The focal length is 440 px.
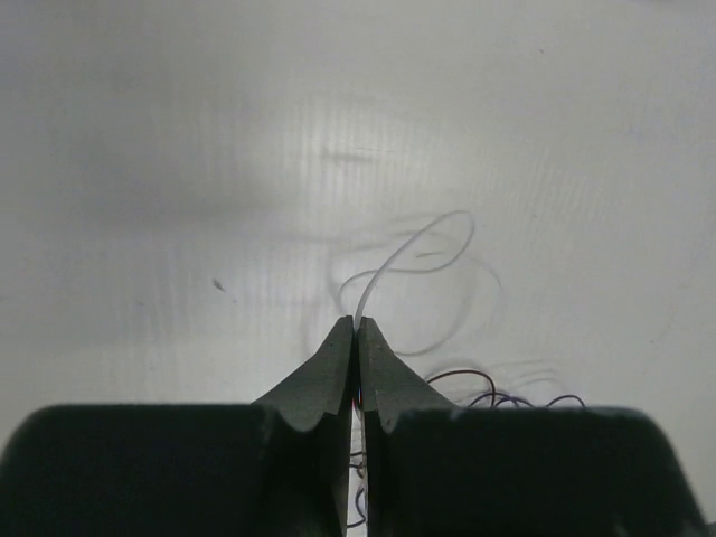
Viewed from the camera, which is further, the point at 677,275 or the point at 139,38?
the point at 677,275

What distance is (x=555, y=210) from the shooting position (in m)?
0.24

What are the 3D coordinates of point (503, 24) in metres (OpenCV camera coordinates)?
(0.063, -0.110, 0.191)

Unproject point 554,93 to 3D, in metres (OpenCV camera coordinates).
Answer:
(0.094, -0.088, 0.211)

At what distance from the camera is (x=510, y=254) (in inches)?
9.41

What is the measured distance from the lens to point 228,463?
0.03m

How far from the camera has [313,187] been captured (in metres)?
0.19

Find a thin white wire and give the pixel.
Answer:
(416, 239)

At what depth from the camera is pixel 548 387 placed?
0.29 metres

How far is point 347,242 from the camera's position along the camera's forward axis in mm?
207

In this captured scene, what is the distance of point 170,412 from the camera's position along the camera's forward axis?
0.110 feet

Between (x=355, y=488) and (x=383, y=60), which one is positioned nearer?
(x=355, y=488)

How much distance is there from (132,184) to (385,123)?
0.11 m

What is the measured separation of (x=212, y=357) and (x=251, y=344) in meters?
0.02

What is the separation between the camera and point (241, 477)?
31 millimetres

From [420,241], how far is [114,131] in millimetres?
139

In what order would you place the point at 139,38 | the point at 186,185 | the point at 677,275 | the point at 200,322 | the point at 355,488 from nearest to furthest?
the point at 355,488, the point at 139,38, the point at 186,185, the point at 200,322, the point at 677,275

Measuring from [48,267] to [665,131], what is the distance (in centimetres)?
31.0
